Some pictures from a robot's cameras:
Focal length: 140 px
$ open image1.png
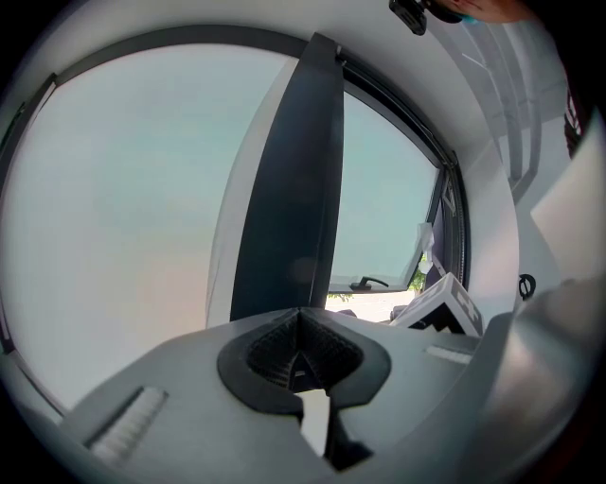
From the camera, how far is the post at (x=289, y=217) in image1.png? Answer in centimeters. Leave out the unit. 13.5
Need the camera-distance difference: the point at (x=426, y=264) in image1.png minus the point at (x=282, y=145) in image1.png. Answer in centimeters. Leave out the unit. 49.3
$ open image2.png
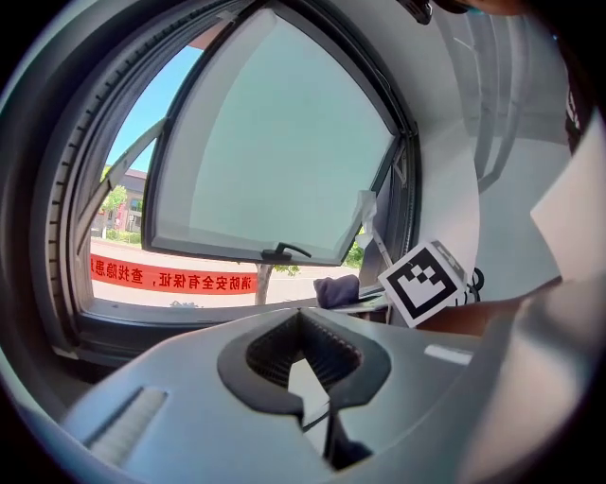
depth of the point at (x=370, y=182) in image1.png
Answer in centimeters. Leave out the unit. 50.9
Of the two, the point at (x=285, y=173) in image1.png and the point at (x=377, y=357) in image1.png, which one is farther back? point at (x=285, y=173) in image1.png
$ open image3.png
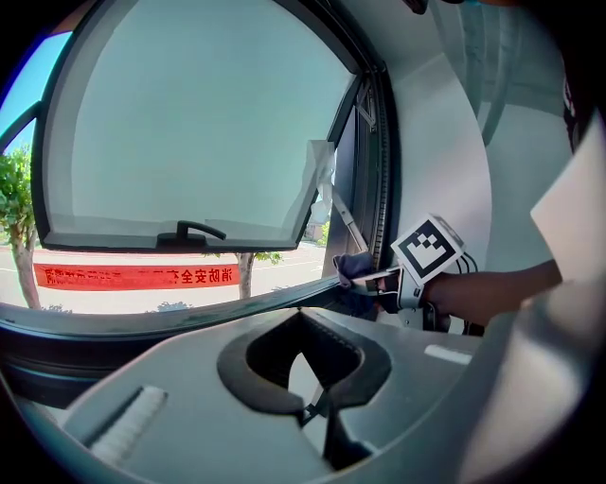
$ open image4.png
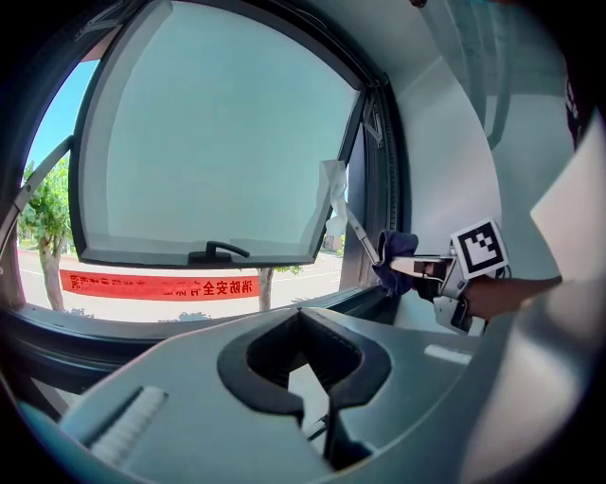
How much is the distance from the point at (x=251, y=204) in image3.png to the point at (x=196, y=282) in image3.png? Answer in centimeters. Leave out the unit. 371.9
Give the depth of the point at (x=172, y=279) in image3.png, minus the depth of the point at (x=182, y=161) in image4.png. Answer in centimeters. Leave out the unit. 239.1
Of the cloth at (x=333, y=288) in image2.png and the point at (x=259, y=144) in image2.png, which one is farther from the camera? point at (x=259, y=144) in image2.png
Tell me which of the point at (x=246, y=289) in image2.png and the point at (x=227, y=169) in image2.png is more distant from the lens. point at (x=246, y=289) in image2.png
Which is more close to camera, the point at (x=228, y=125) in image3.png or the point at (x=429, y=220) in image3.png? point at (x=429, y=220) in image3.png
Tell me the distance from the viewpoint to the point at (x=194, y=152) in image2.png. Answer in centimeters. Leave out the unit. 25.9
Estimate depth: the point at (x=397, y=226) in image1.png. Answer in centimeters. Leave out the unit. 61.3
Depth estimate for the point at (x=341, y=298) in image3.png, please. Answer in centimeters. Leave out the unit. 27.6
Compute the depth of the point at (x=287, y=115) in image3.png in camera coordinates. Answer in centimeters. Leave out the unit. 33.2
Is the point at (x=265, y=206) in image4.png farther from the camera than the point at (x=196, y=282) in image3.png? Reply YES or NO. NO
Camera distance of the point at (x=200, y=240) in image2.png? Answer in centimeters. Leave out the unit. 35.7
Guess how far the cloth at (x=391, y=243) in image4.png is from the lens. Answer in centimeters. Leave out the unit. 24.9
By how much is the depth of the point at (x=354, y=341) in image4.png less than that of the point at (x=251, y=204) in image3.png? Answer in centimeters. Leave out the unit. 34.4
